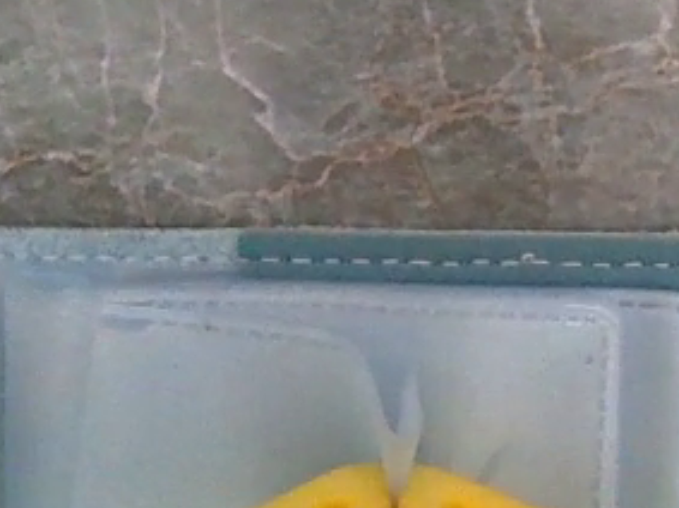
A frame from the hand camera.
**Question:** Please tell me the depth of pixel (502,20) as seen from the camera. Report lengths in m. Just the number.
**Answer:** 0.092

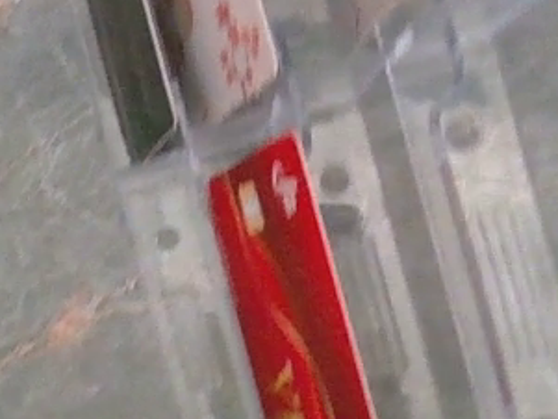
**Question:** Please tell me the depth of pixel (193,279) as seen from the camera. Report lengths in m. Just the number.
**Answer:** 0.217

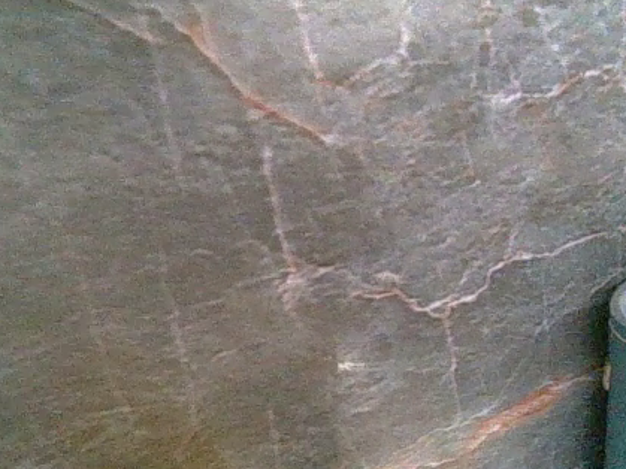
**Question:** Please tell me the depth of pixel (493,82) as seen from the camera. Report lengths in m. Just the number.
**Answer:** 0.085

